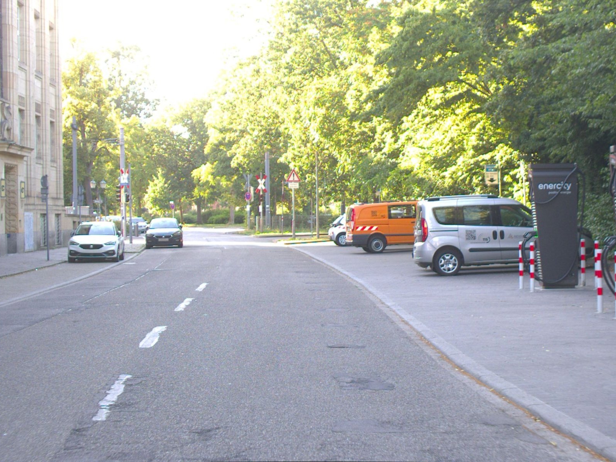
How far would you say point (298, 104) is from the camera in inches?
2838

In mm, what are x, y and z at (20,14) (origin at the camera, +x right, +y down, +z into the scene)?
(-11001, -8213, 50453)

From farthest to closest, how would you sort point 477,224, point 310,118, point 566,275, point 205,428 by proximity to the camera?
point 310,118
point 477,224
point 566,275
point 205,428

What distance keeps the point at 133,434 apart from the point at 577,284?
1655 centimetres

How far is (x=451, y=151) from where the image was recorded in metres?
48.8

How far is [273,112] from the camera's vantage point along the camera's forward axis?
77.7m

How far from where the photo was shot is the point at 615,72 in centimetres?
3017

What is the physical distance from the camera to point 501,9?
2920 cm

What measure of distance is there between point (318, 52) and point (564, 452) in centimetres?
6041

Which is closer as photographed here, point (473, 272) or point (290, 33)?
point (473, 272)

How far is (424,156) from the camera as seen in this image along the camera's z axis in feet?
178

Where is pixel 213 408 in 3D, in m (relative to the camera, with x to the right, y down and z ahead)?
(-0.77, 1.43, 10.73)

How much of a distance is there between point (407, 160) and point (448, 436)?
50.1 metres

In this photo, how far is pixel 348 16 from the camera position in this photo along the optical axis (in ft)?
221

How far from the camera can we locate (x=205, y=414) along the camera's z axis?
10.4 metres

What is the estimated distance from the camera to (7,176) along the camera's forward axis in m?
47.3

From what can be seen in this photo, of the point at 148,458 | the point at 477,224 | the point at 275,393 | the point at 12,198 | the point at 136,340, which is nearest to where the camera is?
the point at 148,458

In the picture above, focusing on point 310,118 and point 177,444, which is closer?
point 177,444

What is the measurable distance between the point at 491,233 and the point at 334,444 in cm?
2263

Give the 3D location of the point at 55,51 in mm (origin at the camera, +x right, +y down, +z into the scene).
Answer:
(-10958, -7761, 57206)

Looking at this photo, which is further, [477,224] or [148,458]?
[477,224]

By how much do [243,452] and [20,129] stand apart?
4268 cm

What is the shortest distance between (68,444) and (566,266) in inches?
674
